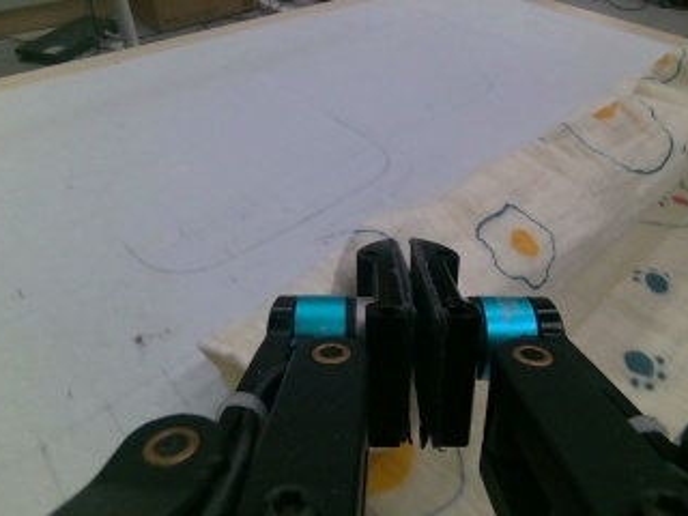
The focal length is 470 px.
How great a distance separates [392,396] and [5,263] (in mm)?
193

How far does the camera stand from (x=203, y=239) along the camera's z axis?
0.696ft

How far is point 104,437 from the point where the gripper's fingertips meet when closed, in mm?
106

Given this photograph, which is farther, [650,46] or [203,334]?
[650,46]

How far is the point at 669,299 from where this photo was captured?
0.191 meters

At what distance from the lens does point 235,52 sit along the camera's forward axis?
0.366m

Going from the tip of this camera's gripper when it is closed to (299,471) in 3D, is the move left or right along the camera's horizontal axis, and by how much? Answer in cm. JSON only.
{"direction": "left", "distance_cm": 1.8}

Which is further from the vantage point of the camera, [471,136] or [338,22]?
[338,22]

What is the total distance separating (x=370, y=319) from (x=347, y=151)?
203 millimetres

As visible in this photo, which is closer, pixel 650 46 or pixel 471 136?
pixel 471 136

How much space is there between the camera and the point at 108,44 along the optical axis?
1903 mm

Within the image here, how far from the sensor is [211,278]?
19.5 cm

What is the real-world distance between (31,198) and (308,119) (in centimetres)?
15.5

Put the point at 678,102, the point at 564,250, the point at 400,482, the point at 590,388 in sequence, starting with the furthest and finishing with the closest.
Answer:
the point at 678,102, the point at 564,250, the point at 400,482, the point at 590,388

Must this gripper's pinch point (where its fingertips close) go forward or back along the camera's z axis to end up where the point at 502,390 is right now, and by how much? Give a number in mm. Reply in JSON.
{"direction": "back", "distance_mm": 44}

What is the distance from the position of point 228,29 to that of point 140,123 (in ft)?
0.572

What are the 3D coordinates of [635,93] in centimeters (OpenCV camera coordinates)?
(14.3, -8.1, 22.3)

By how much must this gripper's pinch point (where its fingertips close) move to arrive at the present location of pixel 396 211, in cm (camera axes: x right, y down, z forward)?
(1.3, -3.0, 11.6)

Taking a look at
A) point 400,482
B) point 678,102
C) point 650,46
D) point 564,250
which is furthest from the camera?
point 650,46

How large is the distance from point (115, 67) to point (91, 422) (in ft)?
0.925

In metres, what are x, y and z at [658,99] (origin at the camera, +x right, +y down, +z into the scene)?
(0.151, -0.076, 0.218)

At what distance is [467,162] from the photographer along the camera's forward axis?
0.262 metres

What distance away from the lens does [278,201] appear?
0.233m

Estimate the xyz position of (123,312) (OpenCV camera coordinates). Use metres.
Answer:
(-0.085, 0.021, 0.182)

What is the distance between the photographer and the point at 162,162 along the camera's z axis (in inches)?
10.02

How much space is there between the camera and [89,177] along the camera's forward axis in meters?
0.243

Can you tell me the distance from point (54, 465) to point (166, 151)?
17.3cm
